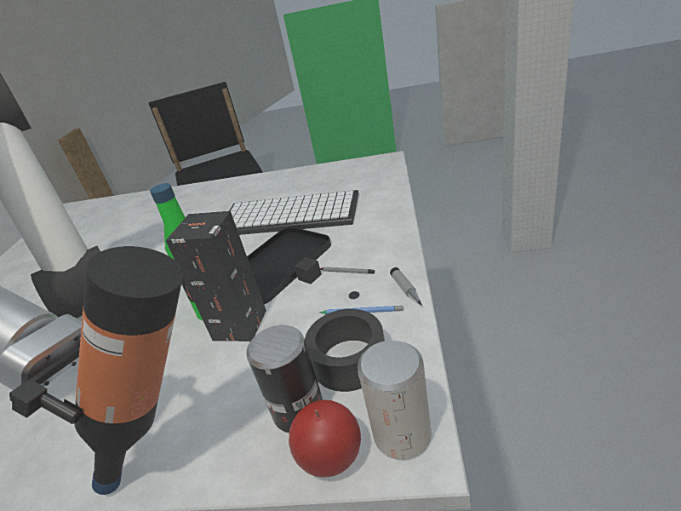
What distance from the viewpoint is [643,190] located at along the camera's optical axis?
243.2cm

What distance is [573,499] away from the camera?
4.124 feet

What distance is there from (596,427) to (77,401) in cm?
147.4

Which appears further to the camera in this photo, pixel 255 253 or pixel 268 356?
pixel 255 253

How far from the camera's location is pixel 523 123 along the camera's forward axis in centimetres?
184.3

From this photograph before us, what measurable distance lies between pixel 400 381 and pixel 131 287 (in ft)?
0.830

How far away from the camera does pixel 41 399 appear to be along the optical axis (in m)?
0.424

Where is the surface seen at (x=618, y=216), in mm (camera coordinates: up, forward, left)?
(192, 2281, -1378)

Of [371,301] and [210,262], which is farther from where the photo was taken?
[371,301]

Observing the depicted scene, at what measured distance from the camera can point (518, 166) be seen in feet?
6.390

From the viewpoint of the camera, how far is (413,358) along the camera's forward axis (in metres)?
0.456

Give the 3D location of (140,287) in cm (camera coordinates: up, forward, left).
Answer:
(-2.6, 37.7, 16.4)

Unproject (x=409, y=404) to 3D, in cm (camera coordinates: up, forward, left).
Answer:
(-14.6, 44.9, -6.7)

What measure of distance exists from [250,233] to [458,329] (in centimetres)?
115.2

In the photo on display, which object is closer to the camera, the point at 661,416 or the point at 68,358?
the point at 68,358

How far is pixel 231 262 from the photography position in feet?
2.118

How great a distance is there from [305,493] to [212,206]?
0.790 meters

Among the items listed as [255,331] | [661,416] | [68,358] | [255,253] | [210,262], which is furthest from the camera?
[661,416]

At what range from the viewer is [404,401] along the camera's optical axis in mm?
444

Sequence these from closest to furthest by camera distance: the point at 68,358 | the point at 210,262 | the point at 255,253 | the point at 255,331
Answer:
the point at 68,358 → the point at 210,262 → the point at 255,331 → the point at 255,253

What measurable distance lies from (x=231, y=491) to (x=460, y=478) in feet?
0.810

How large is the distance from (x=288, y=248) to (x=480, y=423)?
988 mm

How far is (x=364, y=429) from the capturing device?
21.28 inches
